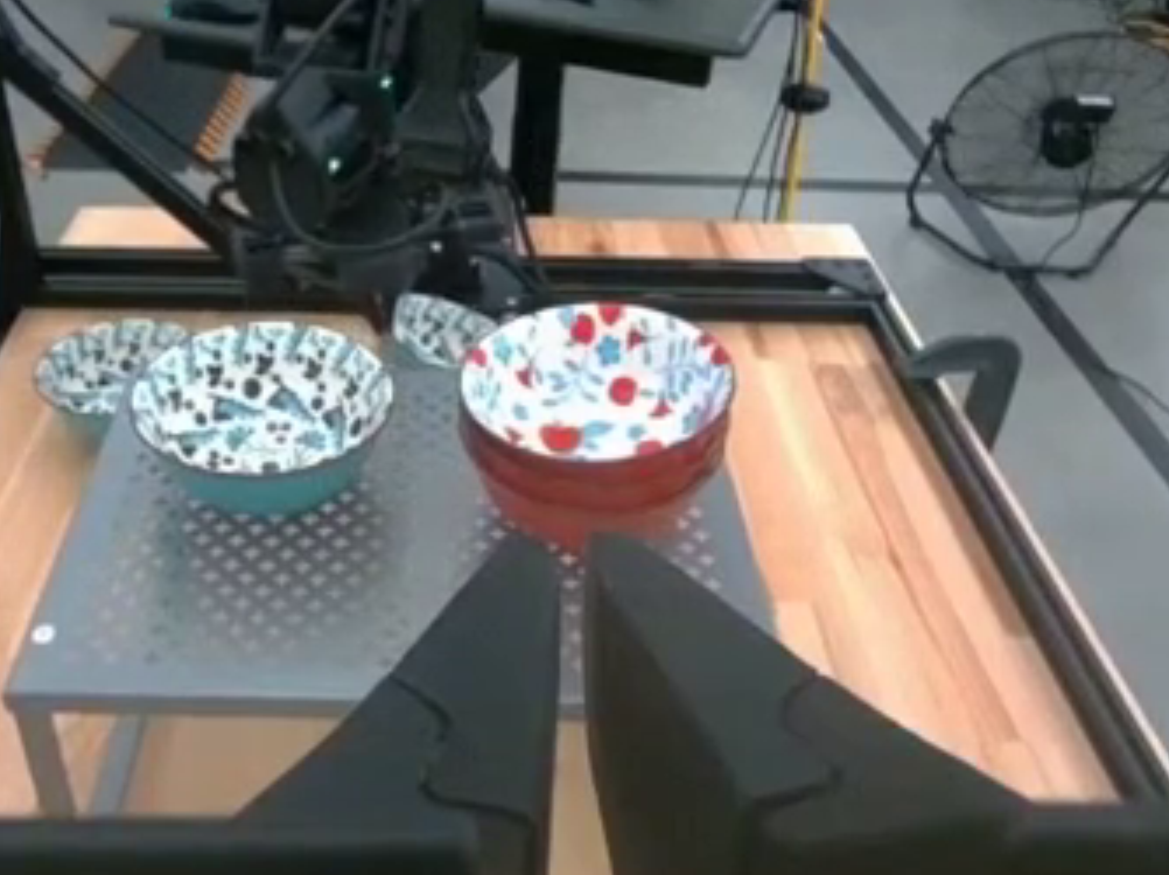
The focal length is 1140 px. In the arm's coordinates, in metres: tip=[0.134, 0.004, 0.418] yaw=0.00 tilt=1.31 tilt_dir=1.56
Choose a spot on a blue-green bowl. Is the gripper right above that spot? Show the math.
Blue-green bowl: pixel (267, 397)
Where the gripper would land: below the picture
Gap right in the picture ~ -0.094 m
Gap up in the picture ~ 0.361 m
Picture right, in the arm's axes = (cos(yaw), sin(yaw)) = (cos(0.00), sin(0.00)) = (1.000, 0.000)
Picture up, in the arm's axes = (-sin(yaw), cos(yaw)) = (0.000, 1.000)
Move = gap right * picture right + gap up * picture up = -0.094 * (1.000, 0.000) + 0.361 * (0.000, 1.000) = (-0.094, 0.361) m
New position = tip + move = (0.134, 0.004) + (-0.094, 0.361) = (0.040, 0.365) m
Distance to move = sqrt((-0.094)**2 + 0.361**2) = 0.373 m
Lined up (within 0.02 m)? 0.373 >= 0.02, so no
